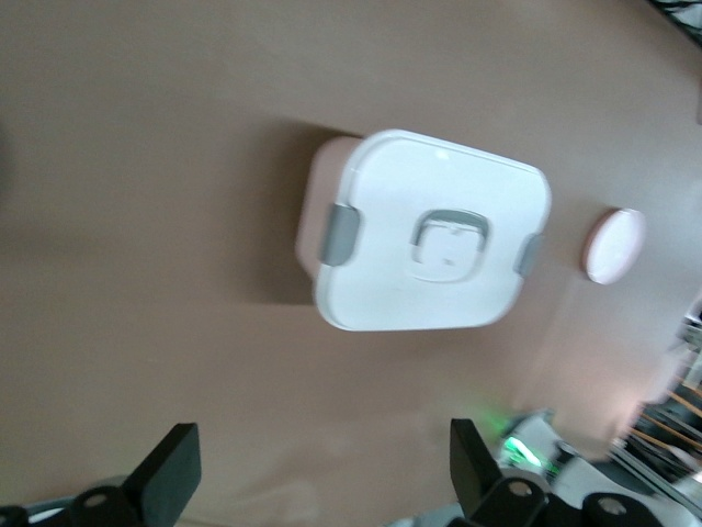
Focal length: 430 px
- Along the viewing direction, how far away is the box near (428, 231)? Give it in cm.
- Maybe 51.4 centimeters.
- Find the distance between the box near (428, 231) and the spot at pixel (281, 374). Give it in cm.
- roughly 34.0 centimeters
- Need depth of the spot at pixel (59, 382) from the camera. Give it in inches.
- The depth is 20.5 inches.
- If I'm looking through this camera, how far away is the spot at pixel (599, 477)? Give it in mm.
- 982 millimeters.
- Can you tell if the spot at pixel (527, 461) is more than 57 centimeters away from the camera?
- yes
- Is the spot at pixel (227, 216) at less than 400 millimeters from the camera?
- no
